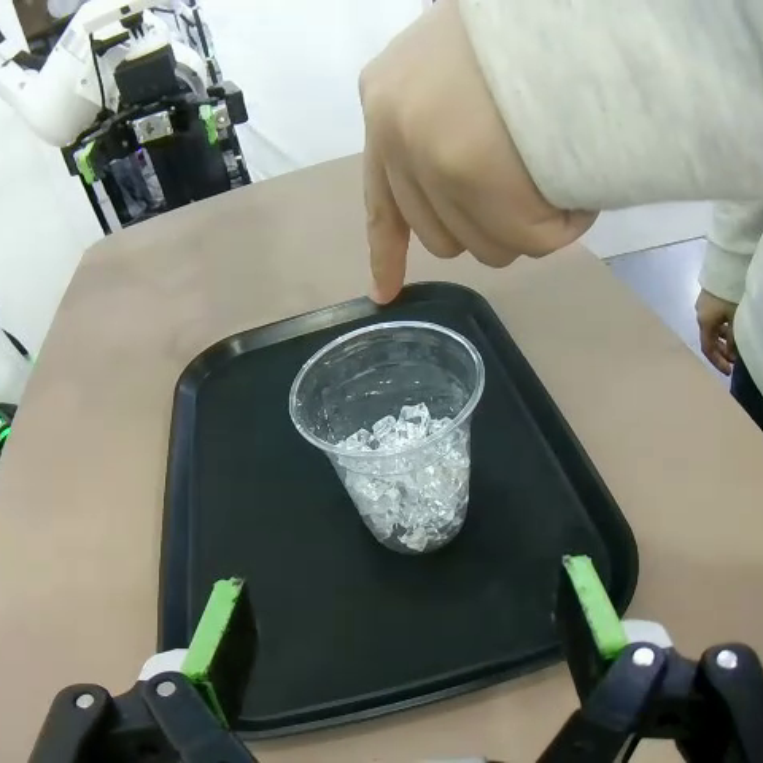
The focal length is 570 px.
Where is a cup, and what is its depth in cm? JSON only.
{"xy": [383, 398], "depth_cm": 30.0}
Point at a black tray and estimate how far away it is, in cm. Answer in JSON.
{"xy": [369, 628], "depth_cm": 28.3}
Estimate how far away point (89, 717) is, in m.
0.09
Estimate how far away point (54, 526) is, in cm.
38.4
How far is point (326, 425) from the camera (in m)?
0.28
